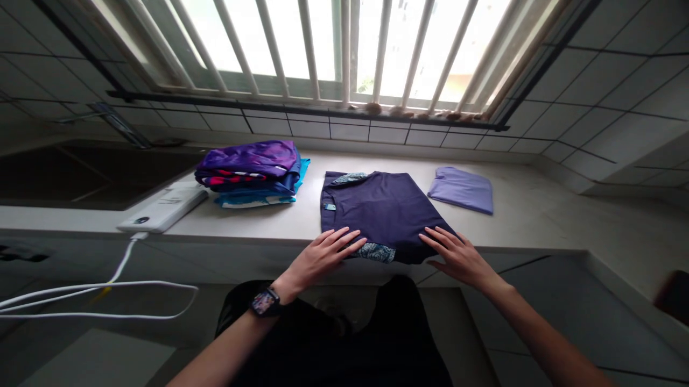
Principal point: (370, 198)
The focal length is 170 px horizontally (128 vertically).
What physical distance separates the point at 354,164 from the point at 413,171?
243 mm

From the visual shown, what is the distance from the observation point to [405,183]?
524 millimetres

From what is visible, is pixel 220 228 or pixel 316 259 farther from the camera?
pixel 220 228

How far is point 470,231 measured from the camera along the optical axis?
0.423 metres

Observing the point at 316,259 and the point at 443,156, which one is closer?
the point at 316,259

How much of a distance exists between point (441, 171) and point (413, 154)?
21.5cm

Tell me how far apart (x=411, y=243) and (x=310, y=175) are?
45.6 centimetres

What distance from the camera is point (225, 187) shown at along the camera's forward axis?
0.366m

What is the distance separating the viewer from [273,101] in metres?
0.563

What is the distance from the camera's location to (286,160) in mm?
410

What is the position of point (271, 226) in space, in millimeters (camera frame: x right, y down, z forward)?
(-219, 83, 376)

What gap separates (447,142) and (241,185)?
0.716 m

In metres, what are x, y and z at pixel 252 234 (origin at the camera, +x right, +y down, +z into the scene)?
(-0.249, 0.100, 0.358)

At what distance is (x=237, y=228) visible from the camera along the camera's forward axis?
36.3 cm

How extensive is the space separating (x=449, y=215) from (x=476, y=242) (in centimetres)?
10.1

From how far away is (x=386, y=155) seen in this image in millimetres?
778

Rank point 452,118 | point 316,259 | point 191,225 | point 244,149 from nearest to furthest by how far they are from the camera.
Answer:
1. point 316,259
2. point 191,225
3. point 244,149
4. point 452,118

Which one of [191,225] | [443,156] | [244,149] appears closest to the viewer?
[191,225]

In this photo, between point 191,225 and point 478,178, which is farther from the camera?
point 478,178

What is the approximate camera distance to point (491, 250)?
40.7 centimetres

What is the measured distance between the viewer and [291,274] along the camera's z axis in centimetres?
29.5

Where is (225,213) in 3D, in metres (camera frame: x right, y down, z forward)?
(-0.328, 0.045, 0.384)

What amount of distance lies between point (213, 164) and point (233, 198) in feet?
0.352
